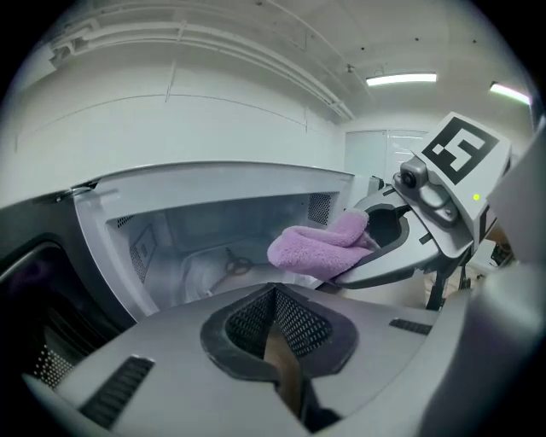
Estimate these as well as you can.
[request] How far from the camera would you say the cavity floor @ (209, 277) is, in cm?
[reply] About 24 cm.
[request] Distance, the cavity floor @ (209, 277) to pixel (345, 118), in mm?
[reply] About 4090 mm.
